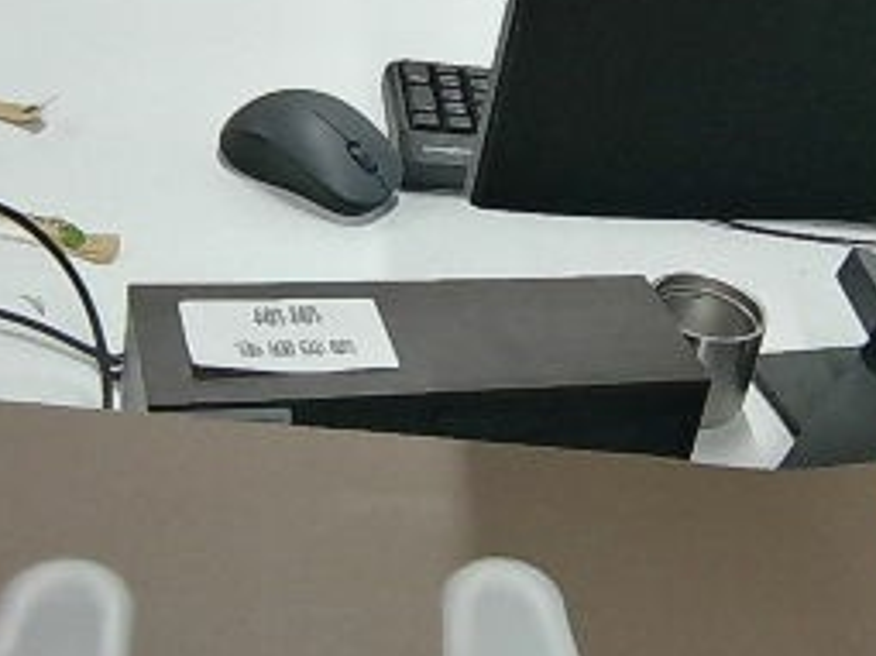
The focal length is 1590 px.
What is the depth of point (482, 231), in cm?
85.6
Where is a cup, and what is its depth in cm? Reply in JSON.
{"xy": [723, 324], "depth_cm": 74.8}
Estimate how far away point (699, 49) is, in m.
0.58
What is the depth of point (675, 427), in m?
0.66
